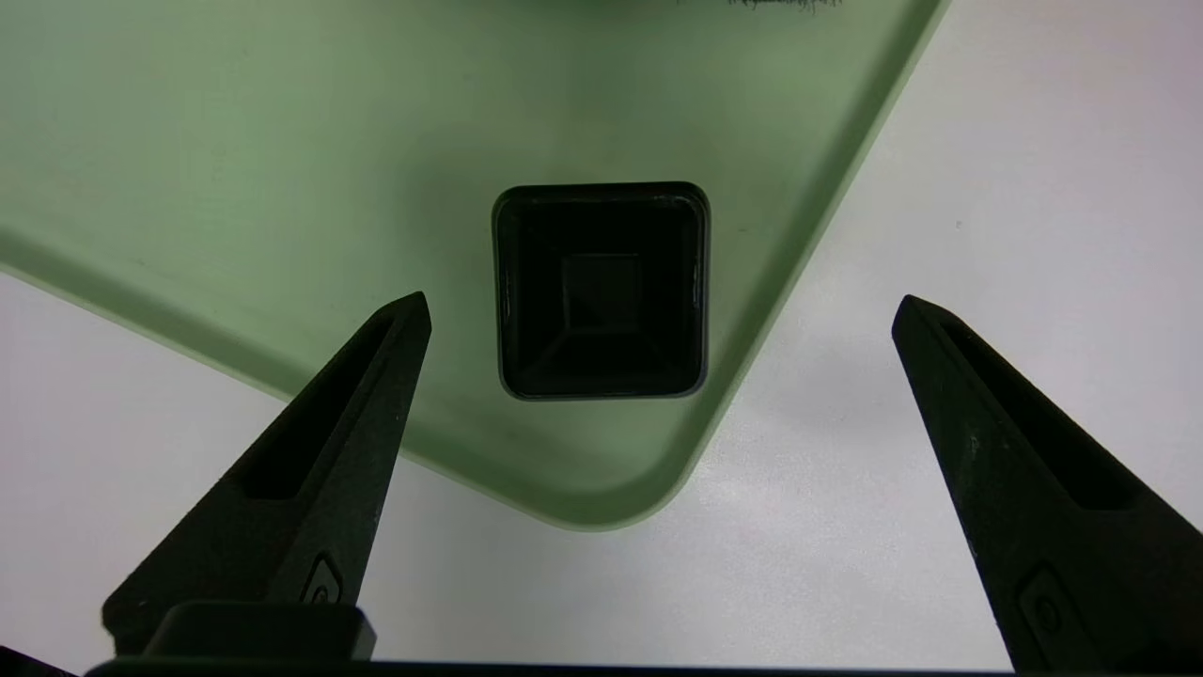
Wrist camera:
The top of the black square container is 80 millimeters above the table.
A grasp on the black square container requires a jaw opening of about 40 millimeters.
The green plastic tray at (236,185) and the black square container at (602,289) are 140 millimeters apart.
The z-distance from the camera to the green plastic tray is 187 millimeters.
